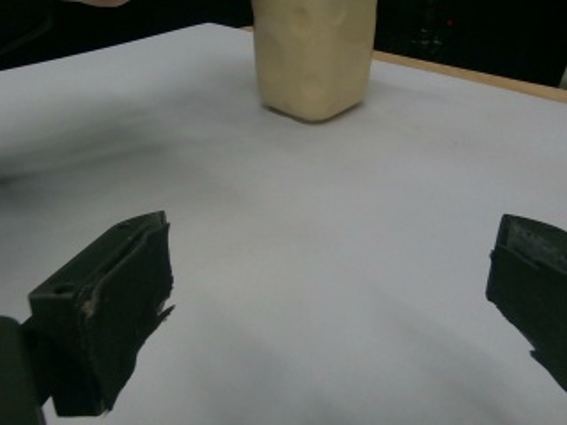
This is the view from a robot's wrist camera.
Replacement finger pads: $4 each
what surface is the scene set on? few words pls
A white tabletop
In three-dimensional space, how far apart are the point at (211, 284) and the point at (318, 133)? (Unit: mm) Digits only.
174
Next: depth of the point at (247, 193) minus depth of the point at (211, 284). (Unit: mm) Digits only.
61
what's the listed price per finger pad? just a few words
$4 each
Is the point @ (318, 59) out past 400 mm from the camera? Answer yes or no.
no
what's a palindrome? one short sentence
A palindrome is a word or phrase that reads the same forwards and backwards.
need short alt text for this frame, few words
Robot gripper facing a beige container
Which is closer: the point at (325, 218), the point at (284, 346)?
point at (284, 346)
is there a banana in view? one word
No
